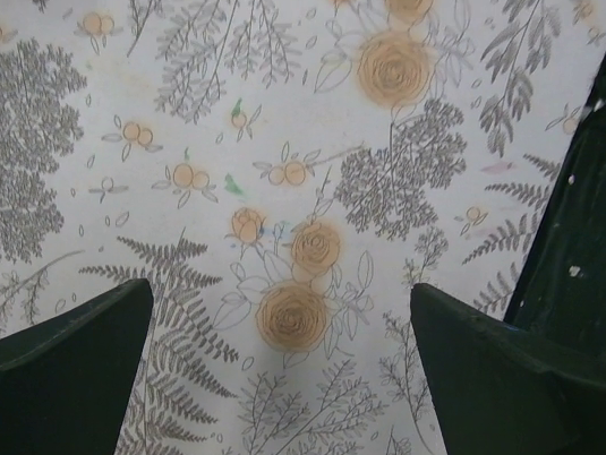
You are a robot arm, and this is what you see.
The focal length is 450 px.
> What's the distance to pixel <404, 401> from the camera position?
25 centimeters
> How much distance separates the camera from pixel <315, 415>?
25 centimeters
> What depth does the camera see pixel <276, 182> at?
24 centimeters
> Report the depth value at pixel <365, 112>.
25 centimeters
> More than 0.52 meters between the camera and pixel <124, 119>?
no
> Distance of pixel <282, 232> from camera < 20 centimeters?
no
